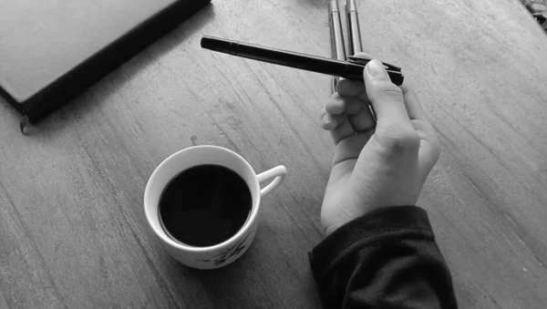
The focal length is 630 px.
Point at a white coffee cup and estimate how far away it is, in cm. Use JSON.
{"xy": [241, 235], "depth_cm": 40.5}
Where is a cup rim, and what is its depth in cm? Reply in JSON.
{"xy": [187, 246], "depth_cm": 41.7}
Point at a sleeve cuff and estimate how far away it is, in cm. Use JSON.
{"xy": [366, 231], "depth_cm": 42.7}
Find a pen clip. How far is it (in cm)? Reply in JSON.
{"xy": [368, 59], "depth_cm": 47.6}
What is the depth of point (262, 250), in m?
0.46
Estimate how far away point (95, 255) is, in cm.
45.2
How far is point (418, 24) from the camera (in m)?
0.58
